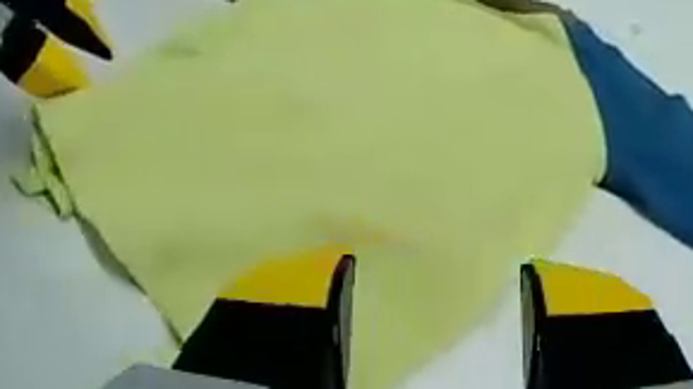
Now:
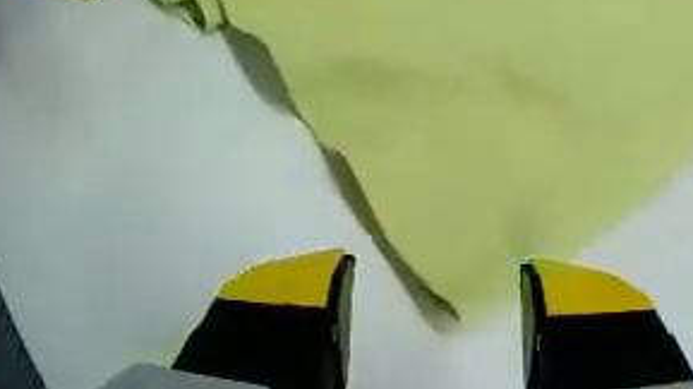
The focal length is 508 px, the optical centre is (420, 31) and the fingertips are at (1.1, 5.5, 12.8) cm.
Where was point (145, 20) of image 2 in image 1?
[10, 212]
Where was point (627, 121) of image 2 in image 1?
[466, 243]
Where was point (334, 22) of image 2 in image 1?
[173, 200]
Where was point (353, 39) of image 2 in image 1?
[183, 217]
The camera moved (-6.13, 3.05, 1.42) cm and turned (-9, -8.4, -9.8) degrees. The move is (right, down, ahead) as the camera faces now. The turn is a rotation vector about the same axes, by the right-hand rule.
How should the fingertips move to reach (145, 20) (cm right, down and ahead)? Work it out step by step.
Match in image 1: (10, 212)
Lens distortion: too large to triangulate
Depth by eye ≈ 20.6 cm
Right of the camera ≈ -12.5 cm
Down from the camera ≈ -0.5 cm
Offset = (right, down, depth) - fingertips = (-12.5, -0.5, 20.6) - (1.1, 5.5, 12.8) = (-13.6, -6.0, 7.8) cm
Would the fingertips close on that exact spot? no
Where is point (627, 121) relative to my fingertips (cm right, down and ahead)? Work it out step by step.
Match in image 1: (466, 243)
Lens distortion: too large to triangulate
Depth by eye ≈ 22.1 cm
Right of the camera ≈ 9.6 cm
Down from the camera ≈ 4.2 cm
Offset = (right, down, depth) - fingertips = (9.6, 4.2, 22.1) - (1.1, 5.5, 12.8) = (8.5, -1.3, 9.3) cm
Would the fingertips close on that exact spot? no
